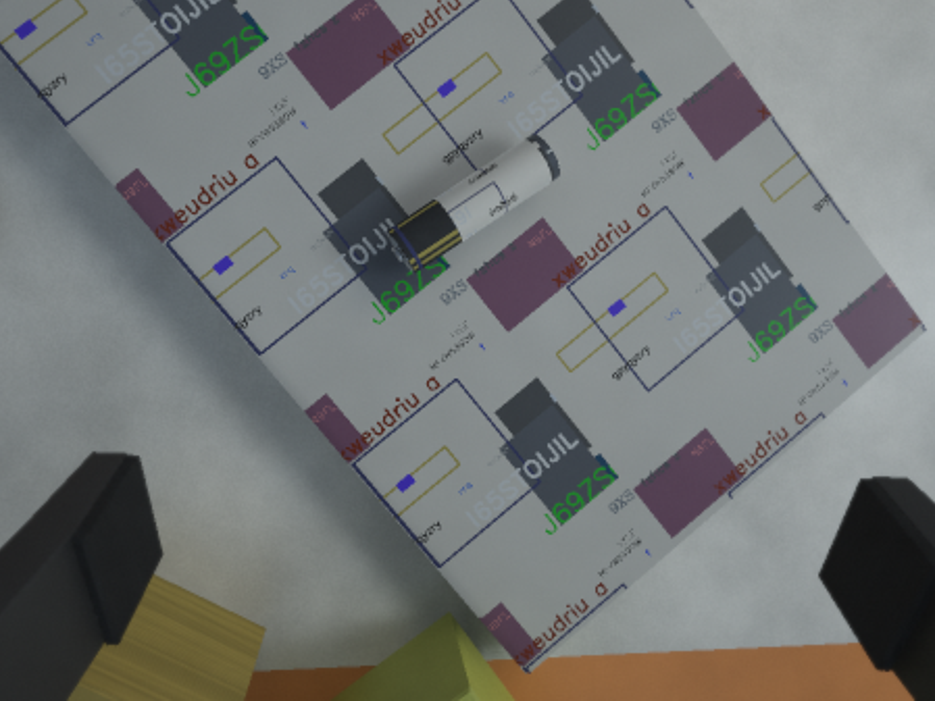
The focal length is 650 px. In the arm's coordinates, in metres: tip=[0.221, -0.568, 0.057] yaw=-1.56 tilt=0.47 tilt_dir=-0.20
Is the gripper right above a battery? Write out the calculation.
Battery: at (473, 202)
Going straight down, the gripper lands at: (434, 418)
Offset right in the picture ≈ 0.007 m
Offset up in the picture ≈ 0.062 m
Picture right, in the arm's axes = (cos(yaw), sin(yaw)) = (cos(-1.56), sin(-1.56)) = (0.011, -1.000)
Picture up, in the arm's axes = (-sin(yaw), cos(yaw)) = (1.000, 0.011)
Move = offset right × picture right + offset up × picture up = 0.007 × (0.011, -1.000) + 0.062 × (1.000, 0.011) = (0.062, -0.006) m
Goal = tip + move = (0.221, -0.568) + (0.062, -0.006) = (0.283, -0.574) m
Distance to move = √(0.062² + (-0.006)²) = 0.062 m
Lined up (within 0.02 m)? 0.062 ≥ 0.02, so no
